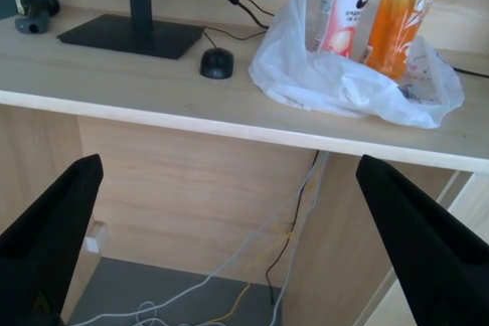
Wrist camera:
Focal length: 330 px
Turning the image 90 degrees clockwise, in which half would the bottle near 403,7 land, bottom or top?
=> bottom
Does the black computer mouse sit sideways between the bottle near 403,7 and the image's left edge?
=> yes
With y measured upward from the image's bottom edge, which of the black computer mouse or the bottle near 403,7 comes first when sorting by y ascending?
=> the black computer mouse
